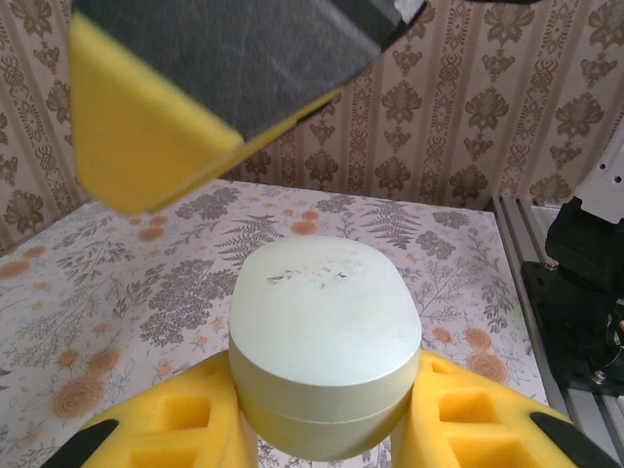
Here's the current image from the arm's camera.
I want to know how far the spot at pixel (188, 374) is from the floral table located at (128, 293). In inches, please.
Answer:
distance from the spot at pixel (188, 374) to the floral table located at (128, 293) is roughly 17.9 in
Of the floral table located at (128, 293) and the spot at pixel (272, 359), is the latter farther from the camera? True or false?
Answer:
false
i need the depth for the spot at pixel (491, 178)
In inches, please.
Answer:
In this image, the depth of the spot at pixel (491, 178) is roughly 27.0 in.
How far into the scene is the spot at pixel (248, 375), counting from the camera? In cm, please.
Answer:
The spot at pixel (248, 375) sits 6.7 cm from the camera.
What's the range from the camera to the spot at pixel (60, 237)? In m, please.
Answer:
The spot at pixel (60, 237) appears at a camera distance of 0.581 m.
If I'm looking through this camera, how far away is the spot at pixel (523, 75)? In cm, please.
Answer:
The distance between the lens and the spot at pixel (523, 75) is 59.0 cm.
